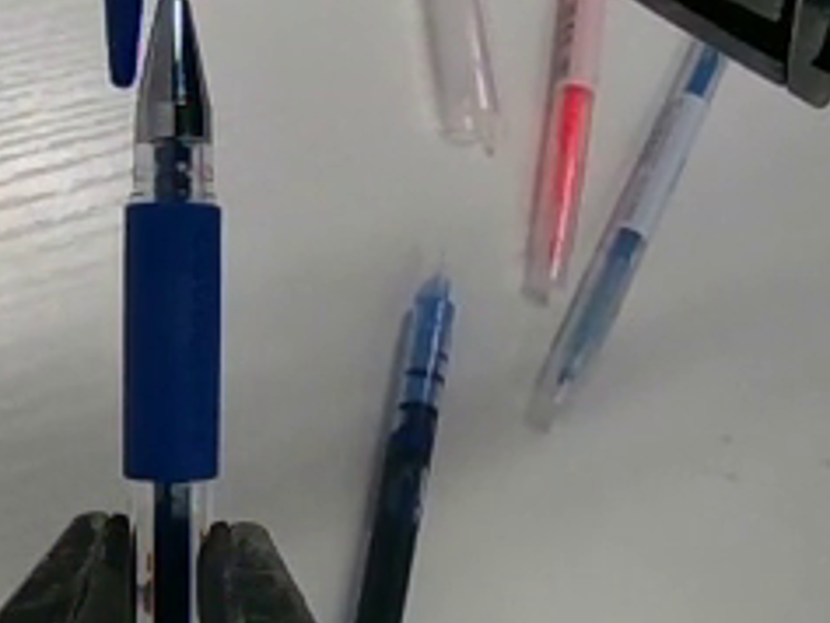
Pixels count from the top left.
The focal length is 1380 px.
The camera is 24.3 centimetres above the table.
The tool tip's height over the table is 10.7 centimetres.
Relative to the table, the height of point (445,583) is 0.0 centimetres.
